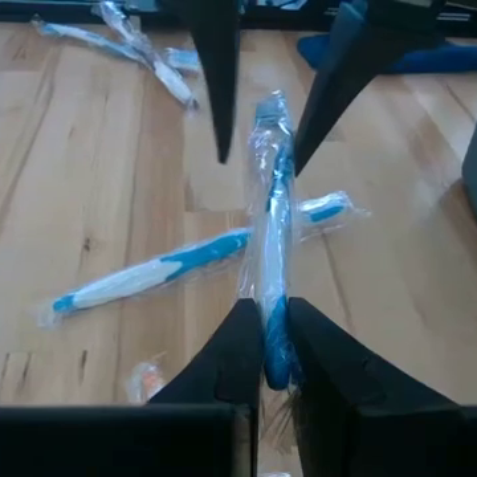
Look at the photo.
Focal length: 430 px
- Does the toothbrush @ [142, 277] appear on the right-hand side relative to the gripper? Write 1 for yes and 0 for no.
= 0
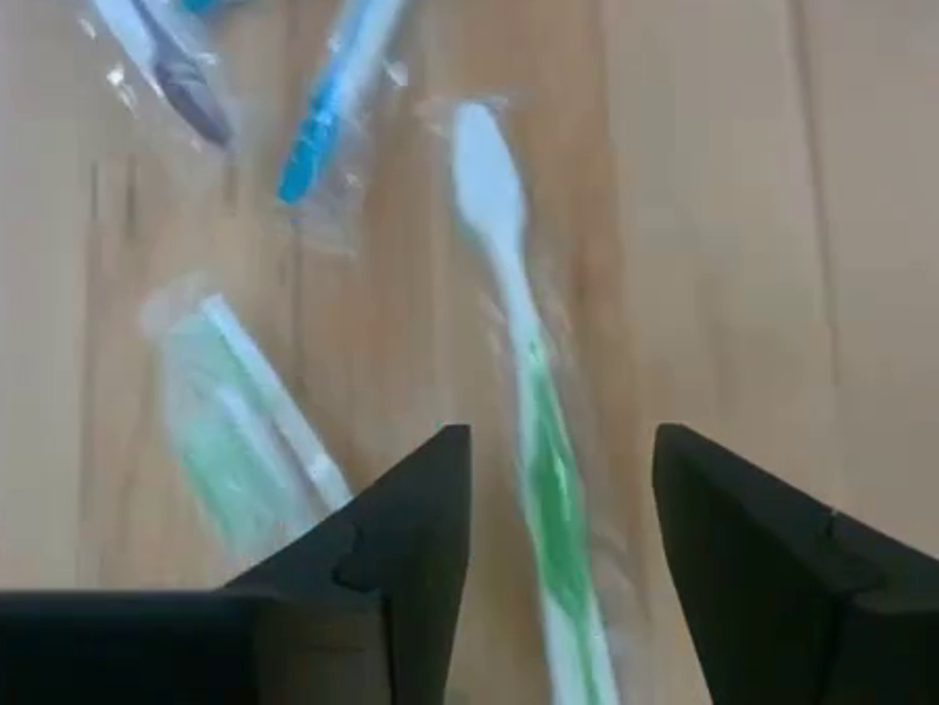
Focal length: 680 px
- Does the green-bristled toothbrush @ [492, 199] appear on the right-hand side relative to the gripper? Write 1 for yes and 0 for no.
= 0
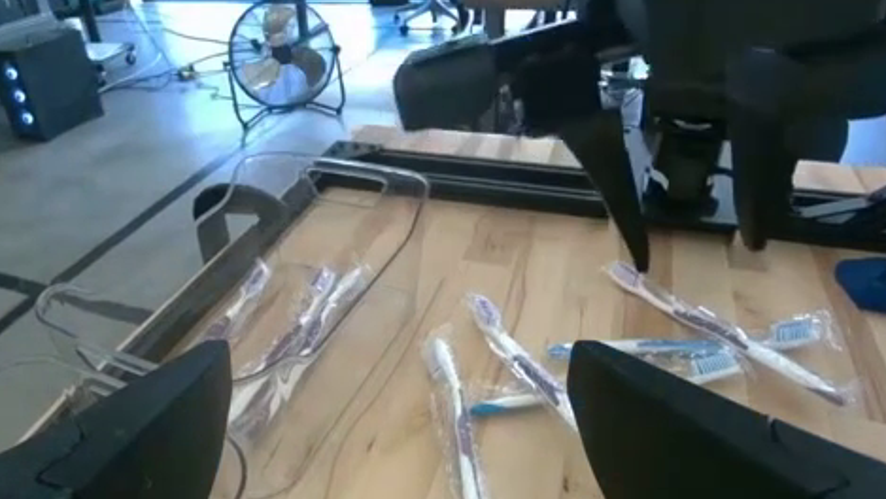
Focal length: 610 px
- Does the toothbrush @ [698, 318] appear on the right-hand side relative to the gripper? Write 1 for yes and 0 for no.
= 1
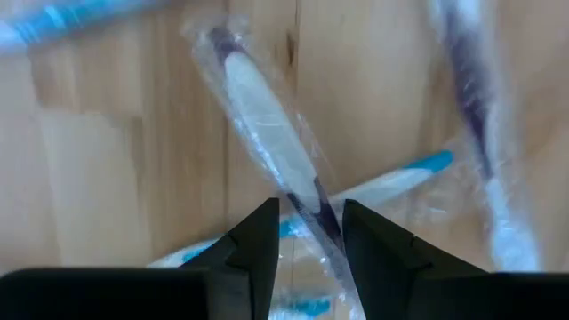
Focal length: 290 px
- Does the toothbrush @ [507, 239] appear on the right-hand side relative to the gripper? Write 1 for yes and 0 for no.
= 1
